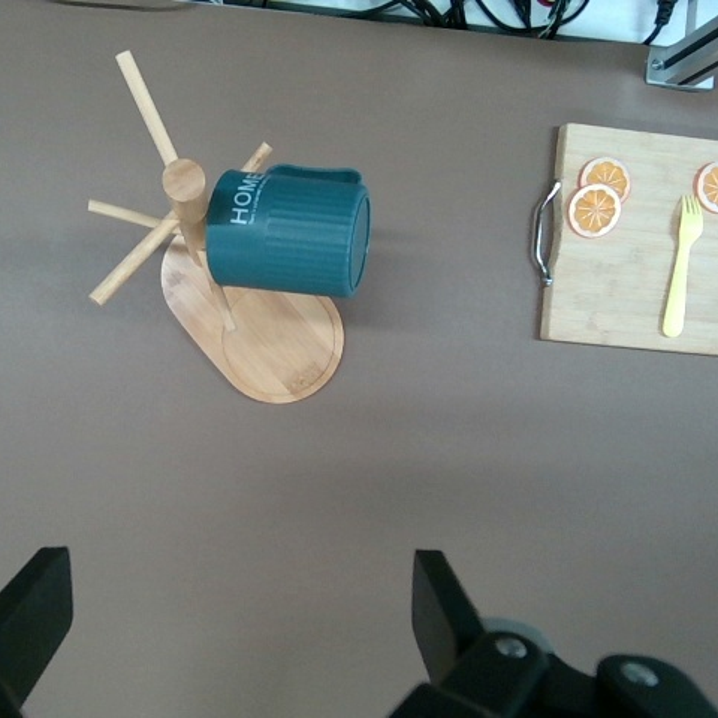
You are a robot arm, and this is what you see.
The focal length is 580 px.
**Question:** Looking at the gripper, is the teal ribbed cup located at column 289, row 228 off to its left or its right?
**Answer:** Right.

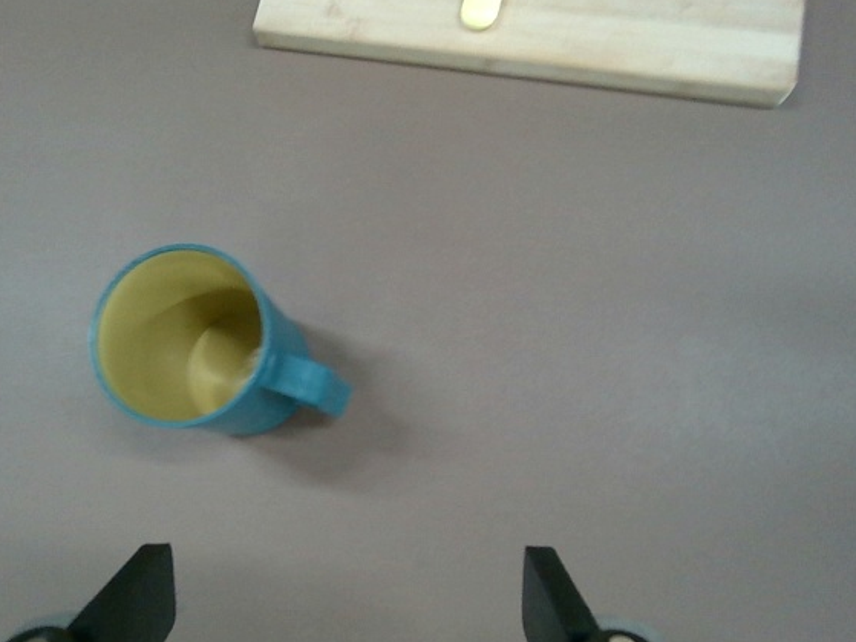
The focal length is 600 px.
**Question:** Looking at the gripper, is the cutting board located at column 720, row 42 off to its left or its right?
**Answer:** Right.

